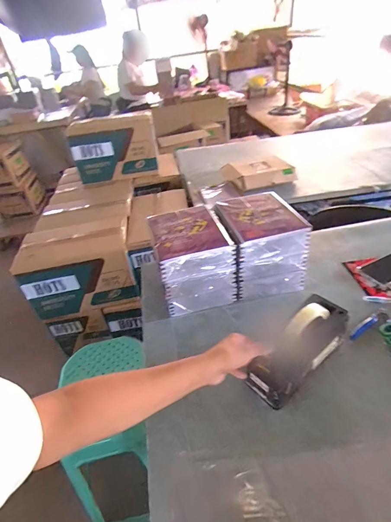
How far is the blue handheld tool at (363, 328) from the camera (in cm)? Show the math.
Edge pixels: (349, 337), (377, 316)
Physical size parallel to the image plane ≈ 7.0 cm
Size in the image = √((377 - 349)² + (337 - 316)²) = 35 px
Focal length ≈ 300 px
Distance from the camera = focal length × physical size / size in the image = 300 × 7.0 / 35 = 60.0 cm
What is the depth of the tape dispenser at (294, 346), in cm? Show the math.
Edge pixels: (339, 306), (259, 396)
Physical size parallel to the image plane ≈ 21.0 cm
Size in the image = √((339 - 259)² + (396 - 306)²) = 120 px
Distance from the camera = focal length × physical size / size in the image = 300 × 21.0 / 120 = 52.5 cm
